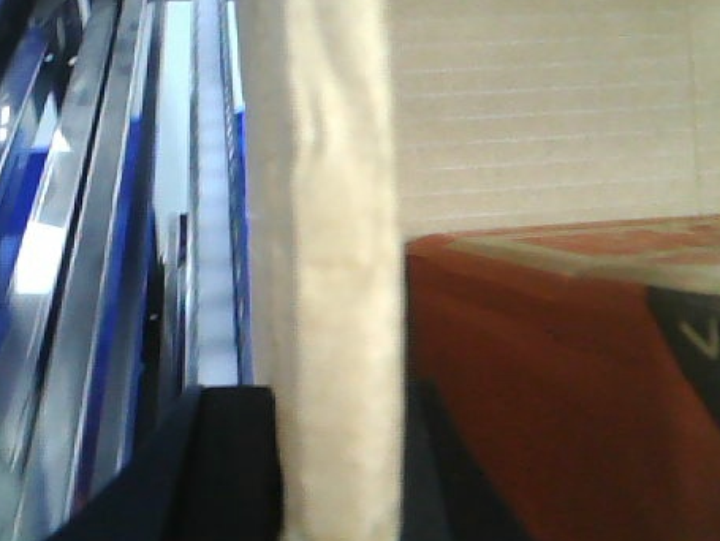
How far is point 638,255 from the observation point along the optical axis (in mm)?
173

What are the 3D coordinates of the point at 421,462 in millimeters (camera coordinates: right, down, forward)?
(7, 21, 90)

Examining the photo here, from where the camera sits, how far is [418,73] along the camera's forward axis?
0.270 meters

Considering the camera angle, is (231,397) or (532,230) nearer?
(231,397)

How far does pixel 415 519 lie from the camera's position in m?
0.082

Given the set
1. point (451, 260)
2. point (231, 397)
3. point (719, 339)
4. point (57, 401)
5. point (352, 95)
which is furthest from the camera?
point (57, 401)

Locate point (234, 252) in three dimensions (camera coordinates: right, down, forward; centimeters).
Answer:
(-8.6, -1.2, 53.6)

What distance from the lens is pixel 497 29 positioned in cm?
27.4

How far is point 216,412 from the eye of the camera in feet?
0.329

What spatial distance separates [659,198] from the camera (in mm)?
291

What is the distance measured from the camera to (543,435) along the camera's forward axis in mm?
193

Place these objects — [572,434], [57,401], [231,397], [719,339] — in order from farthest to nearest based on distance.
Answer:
1. [57,401]
2. [572,434]
3. [719,339]
4. [231,397]

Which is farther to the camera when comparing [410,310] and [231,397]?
[410,310]

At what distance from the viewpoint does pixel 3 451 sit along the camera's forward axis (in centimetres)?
36.4

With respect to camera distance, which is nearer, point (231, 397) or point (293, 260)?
point (293, 260)

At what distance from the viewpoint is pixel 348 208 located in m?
0.076

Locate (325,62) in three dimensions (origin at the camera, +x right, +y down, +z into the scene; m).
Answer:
(-0.003, -0.020, 0.076)

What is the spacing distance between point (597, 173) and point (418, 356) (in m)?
0.093

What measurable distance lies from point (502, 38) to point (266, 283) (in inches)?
8.48

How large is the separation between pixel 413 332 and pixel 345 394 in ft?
0.621

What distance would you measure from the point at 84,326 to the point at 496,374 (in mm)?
315
